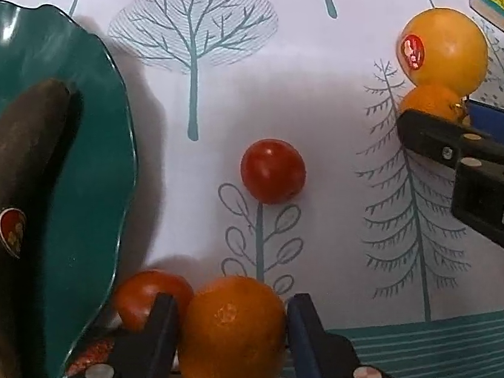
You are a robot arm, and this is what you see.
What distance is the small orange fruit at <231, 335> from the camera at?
The camera sees the small orange fruit at <231, 335> at a depth of 4.3 inches.
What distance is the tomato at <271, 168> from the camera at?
The camera sees the tomato at <271, 168> at a depth of 5.9 inches.
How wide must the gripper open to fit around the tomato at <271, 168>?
A gripper closing on the tomato at <271, 168> needs an opening of about 1.1 inches.
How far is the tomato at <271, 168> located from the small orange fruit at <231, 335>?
A straight line from the tomato at <271, 168> to the small orange fruit at <231, 335> would be 2.7 inches long.
